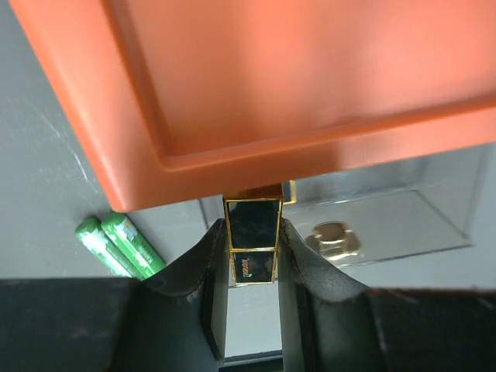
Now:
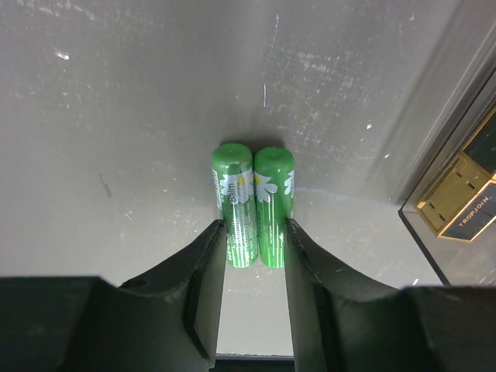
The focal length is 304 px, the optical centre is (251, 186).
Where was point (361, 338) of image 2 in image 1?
on the gripper
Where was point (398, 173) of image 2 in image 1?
[206, 200]
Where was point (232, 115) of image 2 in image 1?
[84, 202]
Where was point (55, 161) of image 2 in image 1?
[13, 254]
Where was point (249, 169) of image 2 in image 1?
[97, 229]
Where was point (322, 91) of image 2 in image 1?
hidden
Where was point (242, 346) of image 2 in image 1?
hidden
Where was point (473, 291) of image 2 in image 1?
on the gripper
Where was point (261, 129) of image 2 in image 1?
[103, 204]
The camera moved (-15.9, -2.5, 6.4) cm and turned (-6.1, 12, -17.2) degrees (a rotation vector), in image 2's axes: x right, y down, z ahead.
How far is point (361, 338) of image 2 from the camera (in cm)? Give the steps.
Match in image 1: it moves with the camera, so can't triangulate
Depth ≈ 4.9 cm
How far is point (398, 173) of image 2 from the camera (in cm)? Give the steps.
Match in image 1: (206, 200)
Lens distortion: small
With the camera's turn undone = (206, 200) rotated by (6.1, -12, 17.2) degrees = (141, 143)
Disparity in x = 141 - 398 = -257 px
Pixels from centre = 141 - 251 = -110 px
Depth = (focal length × move right - pixels from centre × move ahead) / disparity = (304 × (-15.9) - (-110) × 6.4) / (-257) = (-4833.6 - (-704)) / (-257) = -4129.6 / (-257) = 16.1 cm
